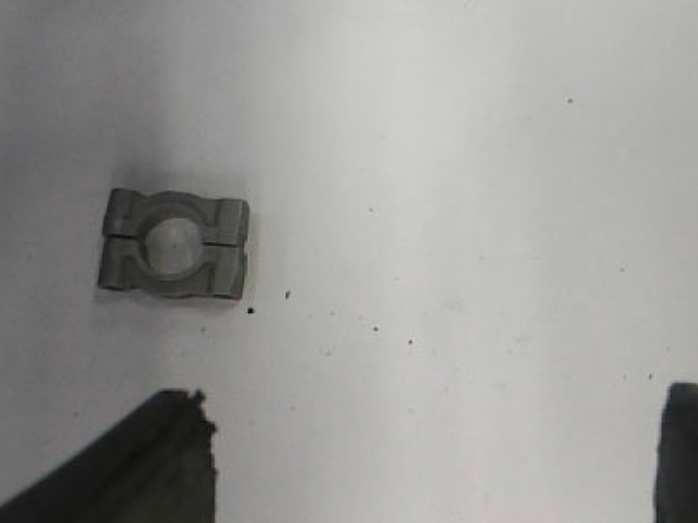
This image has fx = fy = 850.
Okay, how far behind the surface at column 697, row 397 does the surface at column 151, row 141 sit?
24.4 centimeters.
How far away from the viewer does the surface at column 392, row 248 sit?
32.9 centimeters.
What's the z-distance of the surface at column 307, row 200 from the camera?
33.7 centimeters.
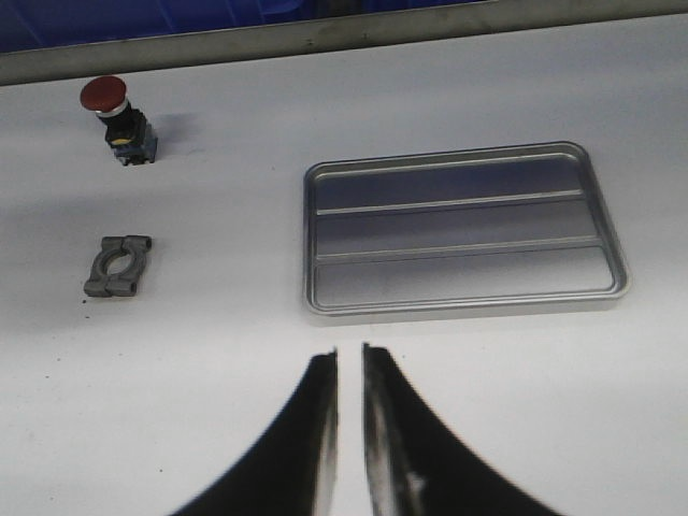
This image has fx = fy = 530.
How far away from the viewer does the surface at column 356, row 491 sit?
32.9 centimeters.
What's the z-distance of the surface at column 147, row 421 from the camera?
36.6 centimeters.
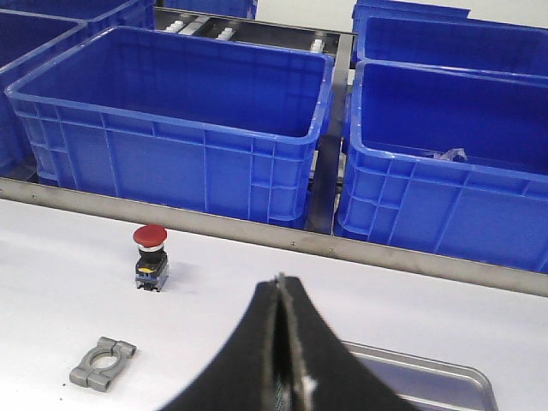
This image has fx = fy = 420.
How far away from the viewer does the surface at column 146, row 145 sit?
57.0 centimeters.
What's the z-distance of the surface at column 33, row 68 from the camera?
66.8 centimeters.
